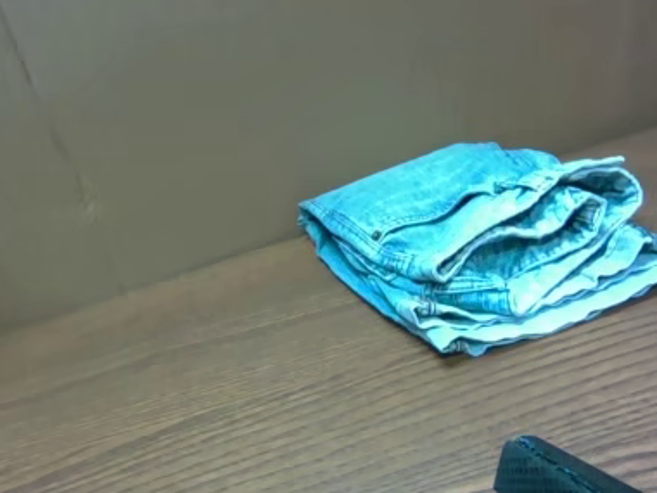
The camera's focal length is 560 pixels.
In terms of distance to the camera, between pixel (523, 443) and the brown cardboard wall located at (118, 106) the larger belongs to the brown cardboard wall located at (118, 106).
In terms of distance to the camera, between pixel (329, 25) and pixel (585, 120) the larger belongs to pixel (585, 120).
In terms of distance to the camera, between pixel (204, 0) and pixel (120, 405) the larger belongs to pixel (204, 0).
